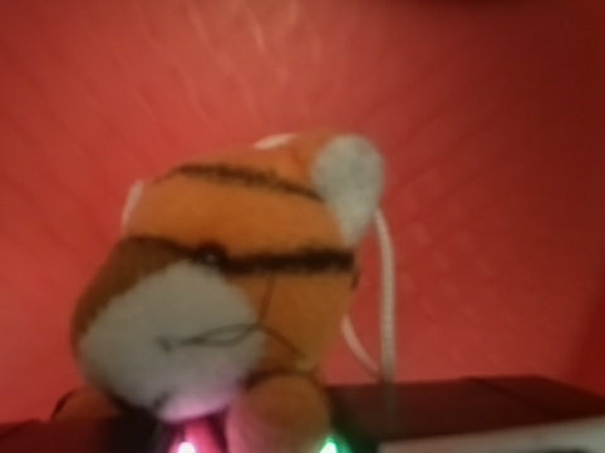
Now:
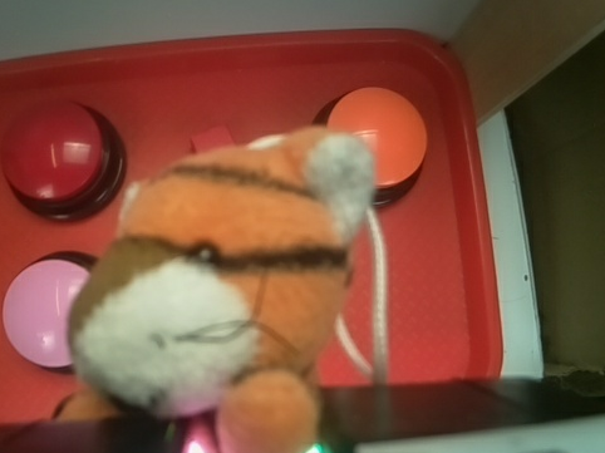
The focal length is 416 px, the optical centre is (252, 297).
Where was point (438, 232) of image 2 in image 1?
[571, 145]
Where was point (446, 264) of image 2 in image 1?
[556, 239]
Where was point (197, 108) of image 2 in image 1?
out of view
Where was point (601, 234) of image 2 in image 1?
out of view
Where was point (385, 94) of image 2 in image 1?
out of view
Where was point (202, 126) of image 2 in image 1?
out of view
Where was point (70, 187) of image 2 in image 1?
out of view
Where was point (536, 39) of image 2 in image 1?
out of view
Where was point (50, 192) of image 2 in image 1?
out of view
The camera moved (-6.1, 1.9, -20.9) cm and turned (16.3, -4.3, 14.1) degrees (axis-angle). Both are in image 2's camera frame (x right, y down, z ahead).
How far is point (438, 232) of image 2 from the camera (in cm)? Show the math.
Same point in image 1: (571, 145)
Lens distortion: too large to triangulate
Depth ≈ 31.3 cm
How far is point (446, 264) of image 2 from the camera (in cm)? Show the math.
Same point in image 1: (556, 239)
Lens distortion: too large to triangulate
Depth ≈ 31.3 cm
